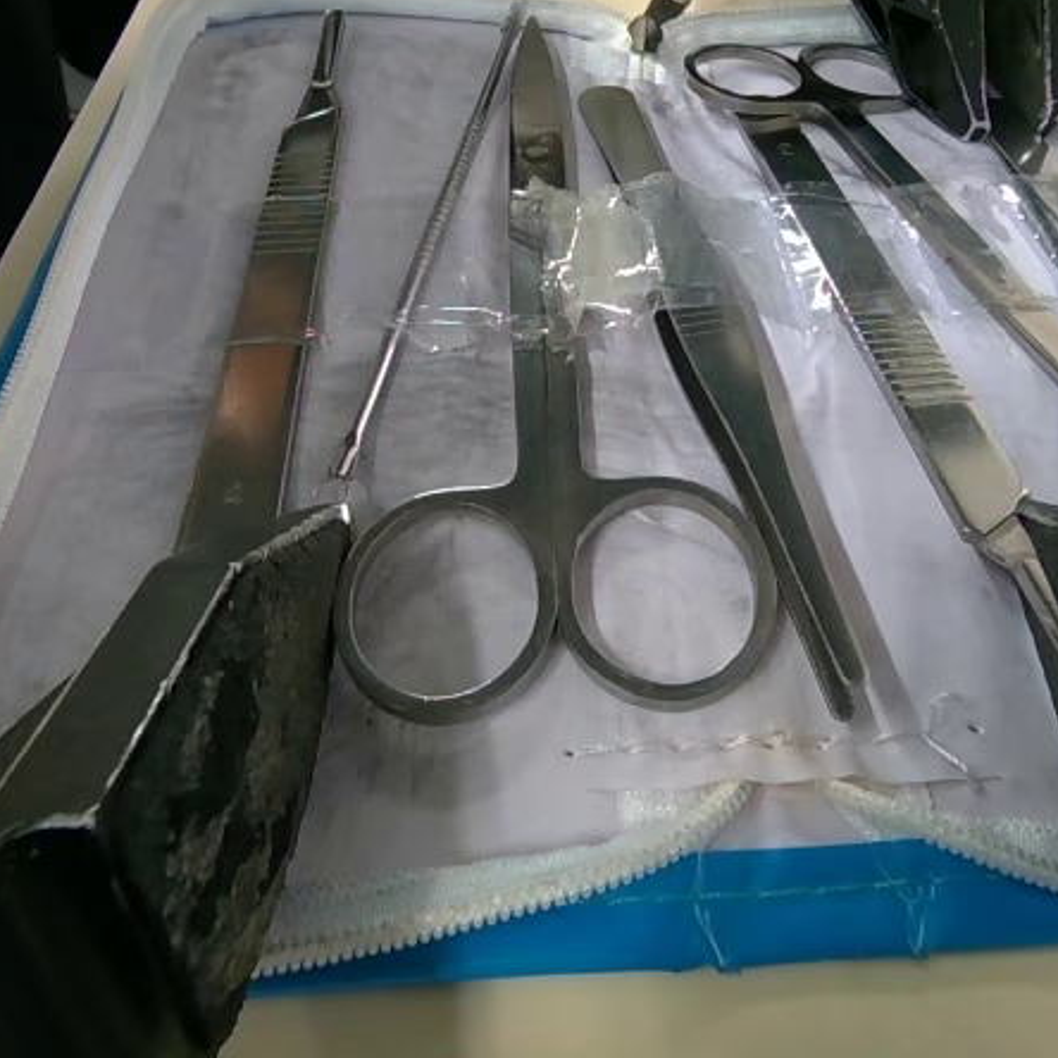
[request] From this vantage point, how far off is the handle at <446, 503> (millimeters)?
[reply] 101 mm.
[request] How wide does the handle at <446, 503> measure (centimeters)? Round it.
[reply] 2 cm.
